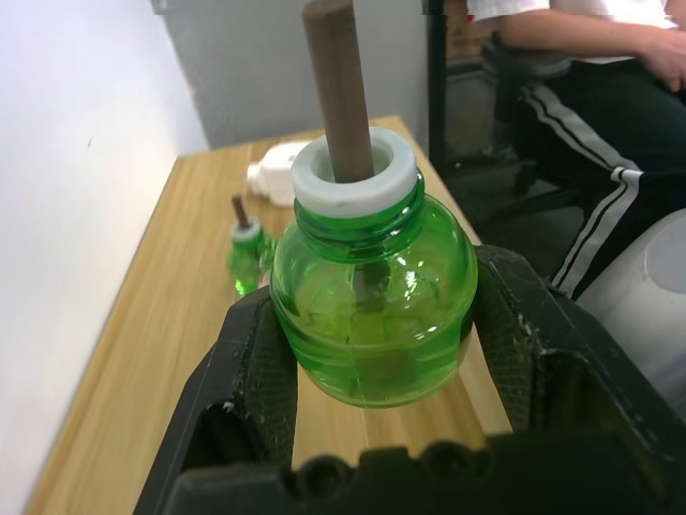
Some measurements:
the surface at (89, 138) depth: 13.7 inches
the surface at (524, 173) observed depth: 40.6 inches
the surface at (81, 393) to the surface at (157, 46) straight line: 17.5 inches
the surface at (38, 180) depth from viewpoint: 11.1 inches
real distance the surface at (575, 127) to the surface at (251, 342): 35.1 inches
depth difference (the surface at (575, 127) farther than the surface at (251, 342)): 28.4 inches
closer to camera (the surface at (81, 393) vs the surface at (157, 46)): the surface at (81, 393)
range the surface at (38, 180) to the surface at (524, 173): 39.6 inches
